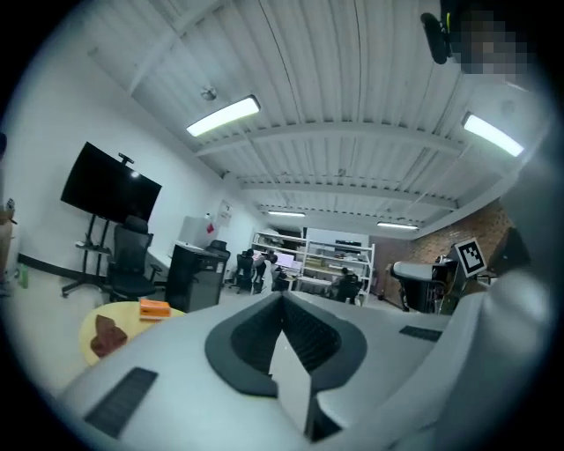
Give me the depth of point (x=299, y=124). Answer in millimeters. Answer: around 2378 millimeters
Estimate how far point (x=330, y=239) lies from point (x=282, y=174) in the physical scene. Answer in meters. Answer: around 4.227 meters
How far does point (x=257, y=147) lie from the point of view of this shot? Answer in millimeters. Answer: around 3326 millimeters
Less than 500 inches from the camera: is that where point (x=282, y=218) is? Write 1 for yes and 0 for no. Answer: 1
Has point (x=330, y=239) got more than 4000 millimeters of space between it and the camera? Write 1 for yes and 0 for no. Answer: 1
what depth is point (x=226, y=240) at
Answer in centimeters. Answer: around 505.9 centimeters
